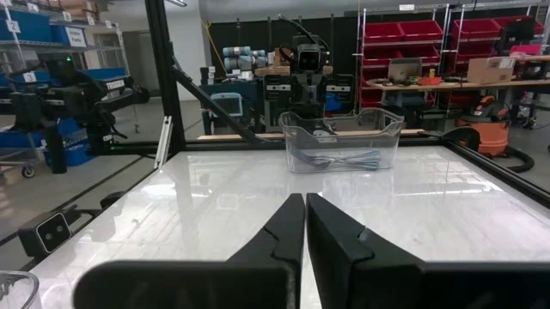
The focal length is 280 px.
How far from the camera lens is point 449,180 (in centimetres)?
52.6

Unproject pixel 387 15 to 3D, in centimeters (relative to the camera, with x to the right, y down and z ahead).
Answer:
(177.8, -226.2, 439.9)

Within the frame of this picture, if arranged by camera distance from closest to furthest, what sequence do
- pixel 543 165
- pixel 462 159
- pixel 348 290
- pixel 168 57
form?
pixel 348 290 → pixel 462 159 → pixel 168 57 → pixel 543 165

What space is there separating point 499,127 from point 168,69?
10.347 ft

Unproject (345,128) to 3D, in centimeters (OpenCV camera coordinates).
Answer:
(16.2, -6.6, 65.3)

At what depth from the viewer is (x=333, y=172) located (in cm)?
59.3

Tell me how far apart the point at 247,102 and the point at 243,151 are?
2116 millimetres

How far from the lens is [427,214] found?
422 millimetres

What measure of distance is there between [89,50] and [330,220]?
4657 millimetres

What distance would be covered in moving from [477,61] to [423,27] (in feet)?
5.718

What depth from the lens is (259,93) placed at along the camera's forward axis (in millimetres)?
2813

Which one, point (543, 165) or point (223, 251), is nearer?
point (223, 251)

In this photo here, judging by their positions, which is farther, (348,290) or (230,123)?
(230,123)

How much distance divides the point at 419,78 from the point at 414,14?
6.703 ft

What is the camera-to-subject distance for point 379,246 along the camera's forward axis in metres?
0.063

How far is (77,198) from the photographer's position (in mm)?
2448

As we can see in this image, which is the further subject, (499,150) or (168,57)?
(499,150)

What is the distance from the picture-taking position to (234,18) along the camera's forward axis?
4.950m

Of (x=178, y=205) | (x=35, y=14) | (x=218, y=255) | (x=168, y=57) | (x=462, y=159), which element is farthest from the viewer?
(x=35, y=14)

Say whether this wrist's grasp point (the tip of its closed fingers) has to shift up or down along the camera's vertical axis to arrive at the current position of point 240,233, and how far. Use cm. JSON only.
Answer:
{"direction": "down", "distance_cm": 9.4}

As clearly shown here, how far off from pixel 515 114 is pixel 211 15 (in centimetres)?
498.0

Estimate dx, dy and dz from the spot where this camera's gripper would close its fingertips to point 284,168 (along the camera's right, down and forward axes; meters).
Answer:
(0.009, 0.010, 0.519)

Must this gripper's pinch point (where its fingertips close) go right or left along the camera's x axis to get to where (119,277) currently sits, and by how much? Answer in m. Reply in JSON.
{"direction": "left", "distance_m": 0.030}

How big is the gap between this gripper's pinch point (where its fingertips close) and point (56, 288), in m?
0.355

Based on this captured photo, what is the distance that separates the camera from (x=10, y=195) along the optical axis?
8.461 feet

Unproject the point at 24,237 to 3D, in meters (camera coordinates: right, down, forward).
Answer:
(-0.324, 0.105, 0.354)

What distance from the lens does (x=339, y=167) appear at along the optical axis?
0.606 m
